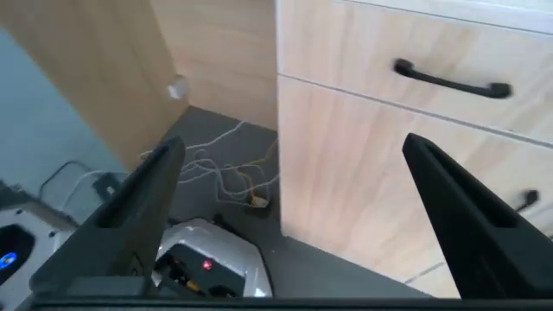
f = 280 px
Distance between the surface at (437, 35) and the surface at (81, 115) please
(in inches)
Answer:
44.0 inches
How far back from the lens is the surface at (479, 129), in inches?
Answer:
15.9 inches
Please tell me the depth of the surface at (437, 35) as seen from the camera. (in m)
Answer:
0.318 meters
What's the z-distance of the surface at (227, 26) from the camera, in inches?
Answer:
40.4 inches
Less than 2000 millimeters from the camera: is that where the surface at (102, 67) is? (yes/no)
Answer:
yes
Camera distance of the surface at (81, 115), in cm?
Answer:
101.0 centimeters
